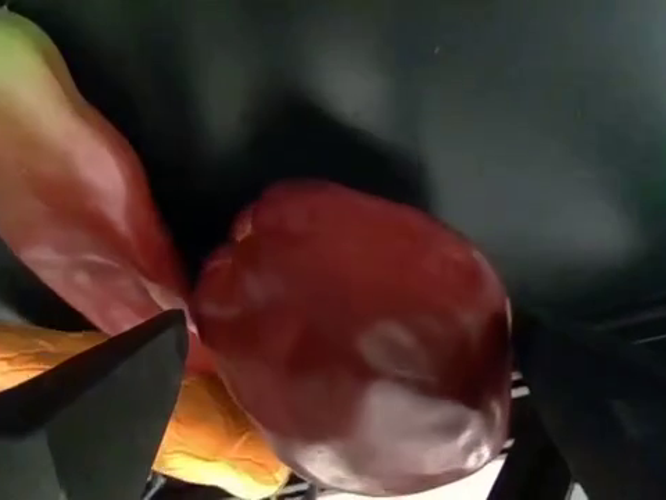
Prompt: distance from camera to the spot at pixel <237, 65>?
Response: 116 mm

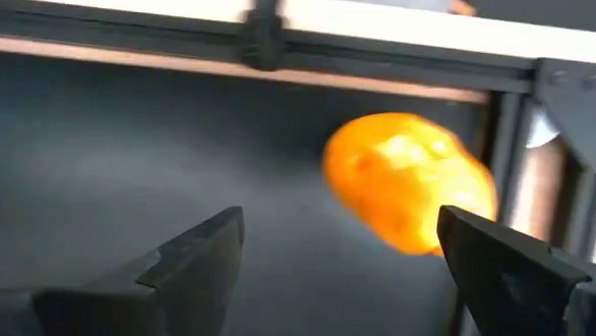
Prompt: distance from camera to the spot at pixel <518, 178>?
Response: 194 mm

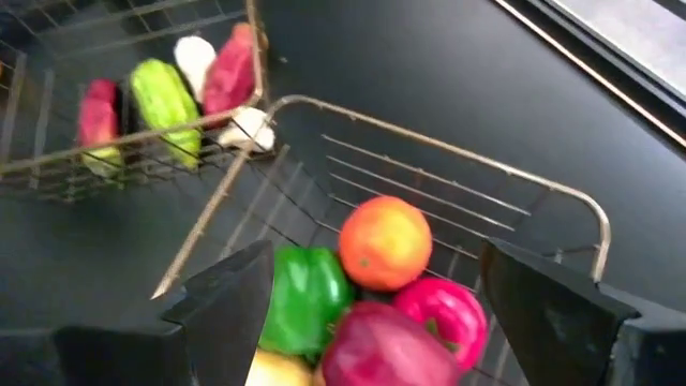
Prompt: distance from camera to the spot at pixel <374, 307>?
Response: 211 mm

